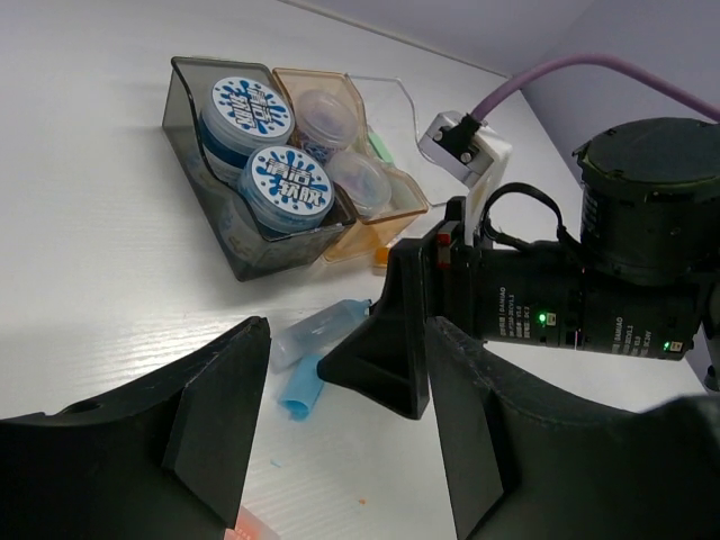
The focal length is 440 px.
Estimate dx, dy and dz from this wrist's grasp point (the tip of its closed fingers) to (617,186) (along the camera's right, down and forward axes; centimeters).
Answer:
(10.8, -5.3, 2.6)

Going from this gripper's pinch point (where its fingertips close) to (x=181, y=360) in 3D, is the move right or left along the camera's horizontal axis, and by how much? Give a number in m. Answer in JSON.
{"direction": "left", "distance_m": 0.037}

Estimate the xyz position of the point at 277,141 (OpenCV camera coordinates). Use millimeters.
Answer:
(-61, -96, 313)

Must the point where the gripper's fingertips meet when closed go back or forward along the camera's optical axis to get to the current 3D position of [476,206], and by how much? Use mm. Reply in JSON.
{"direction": "forward", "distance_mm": 85}

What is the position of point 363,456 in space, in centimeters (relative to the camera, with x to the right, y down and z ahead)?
(0.1, 12.5, 30.4)

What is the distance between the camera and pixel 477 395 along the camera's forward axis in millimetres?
82

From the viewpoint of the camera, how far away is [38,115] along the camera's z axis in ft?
0.999

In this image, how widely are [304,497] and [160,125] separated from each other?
301mm

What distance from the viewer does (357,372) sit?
27.0cm

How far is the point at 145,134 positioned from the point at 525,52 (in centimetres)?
74.2

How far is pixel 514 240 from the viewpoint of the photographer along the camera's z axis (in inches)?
9.94

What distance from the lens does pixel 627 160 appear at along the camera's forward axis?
0.589ft

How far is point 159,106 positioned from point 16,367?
0.232 metres

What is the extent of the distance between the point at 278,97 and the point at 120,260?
0.163 metres

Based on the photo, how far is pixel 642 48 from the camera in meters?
0.704

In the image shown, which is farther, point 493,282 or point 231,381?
point 493,282

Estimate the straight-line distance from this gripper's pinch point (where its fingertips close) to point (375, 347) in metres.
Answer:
0.107

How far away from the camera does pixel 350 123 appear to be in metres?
0.392

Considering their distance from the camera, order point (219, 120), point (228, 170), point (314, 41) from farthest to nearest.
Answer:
1. point (314, 41)
2. point (228, 170)
3. point (219, 120)

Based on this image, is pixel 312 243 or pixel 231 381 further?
pixel 312 243

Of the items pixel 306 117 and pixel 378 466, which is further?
pixel 306 117

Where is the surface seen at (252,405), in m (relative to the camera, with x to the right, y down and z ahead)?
(-0.032, 0.038, 0.128)

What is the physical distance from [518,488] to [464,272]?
0.563 ft

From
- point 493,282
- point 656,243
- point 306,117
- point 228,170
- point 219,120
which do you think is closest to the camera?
point 656,243

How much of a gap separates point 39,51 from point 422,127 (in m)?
0.400

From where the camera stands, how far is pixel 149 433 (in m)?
0.069

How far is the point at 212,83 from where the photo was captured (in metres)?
0.315
